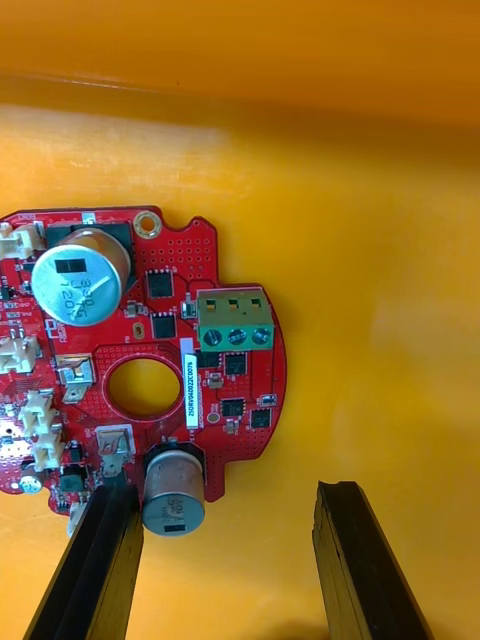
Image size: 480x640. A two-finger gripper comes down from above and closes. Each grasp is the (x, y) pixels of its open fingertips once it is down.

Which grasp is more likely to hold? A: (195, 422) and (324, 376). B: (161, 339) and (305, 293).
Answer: B

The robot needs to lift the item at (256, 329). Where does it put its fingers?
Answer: [[232, 247], [232, 371]]

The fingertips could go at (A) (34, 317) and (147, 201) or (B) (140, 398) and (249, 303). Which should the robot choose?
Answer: A

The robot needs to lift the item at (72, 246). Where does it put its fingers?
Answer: [[8, 208], [163, 319]]

